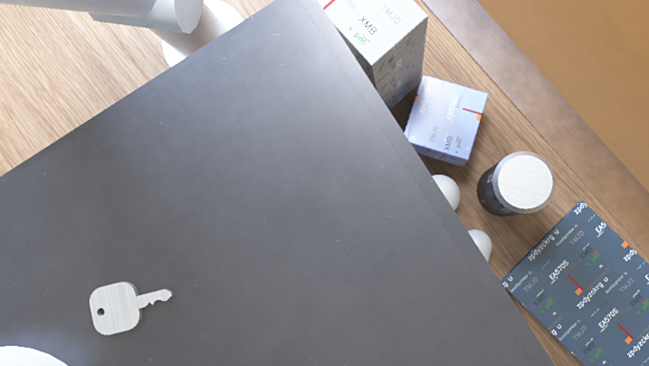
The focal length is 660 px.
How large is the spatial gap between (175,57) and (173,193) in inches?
14.93

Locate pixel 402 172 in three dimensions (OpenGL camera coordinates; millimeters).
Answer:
(40, 5, -337)

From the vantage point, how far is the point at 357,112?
0.342m

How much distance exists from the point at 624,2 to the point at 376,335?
0.858 meters

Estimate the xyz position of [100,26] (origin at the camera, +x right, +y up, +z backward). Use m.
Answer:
(-0.250, 0.175, -0.746)

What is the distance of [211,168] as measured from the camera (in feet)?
1.146

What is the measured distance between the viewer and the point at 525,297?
65.9cm

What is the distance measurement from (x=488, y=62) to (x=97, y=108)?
40.89 inches

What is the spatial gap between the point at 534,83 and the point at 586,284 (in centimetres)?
95.6

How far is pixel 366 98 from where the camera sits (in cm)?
34.1

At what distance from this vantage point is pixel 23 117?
2.457ft

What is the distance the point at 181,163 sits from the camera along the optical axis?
351mm

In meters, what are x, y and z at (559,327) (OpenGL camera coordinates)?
(0.235, -0.144, -0.653)

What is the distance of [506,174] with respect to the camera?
0.550 m

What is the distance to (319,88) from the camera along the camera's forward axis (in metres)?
0.345

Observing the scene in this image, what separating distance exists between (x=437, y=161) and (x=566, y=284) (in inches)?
7.04

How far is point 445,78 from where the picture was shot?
69.5 cm

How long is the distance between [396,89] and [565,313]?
0.919ft
